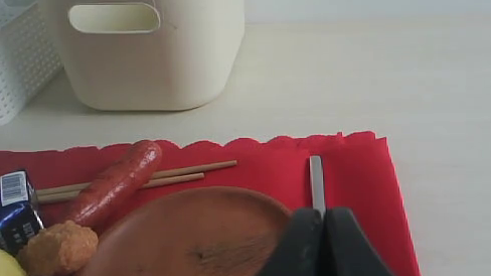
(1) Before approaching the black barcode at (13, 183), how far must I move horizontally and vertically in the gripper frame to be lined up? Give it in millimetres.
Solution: 206 mm left, 94 mm down.
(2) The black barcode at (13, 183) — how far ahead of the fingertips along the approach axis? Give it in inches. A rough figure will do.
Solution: 8 in.
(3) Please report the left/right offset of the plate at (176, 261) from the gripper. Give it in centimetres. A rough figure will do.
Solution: 9 cm left.
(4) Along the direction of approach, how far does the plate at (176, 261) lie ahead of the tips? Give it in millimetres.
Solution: 176 mm.
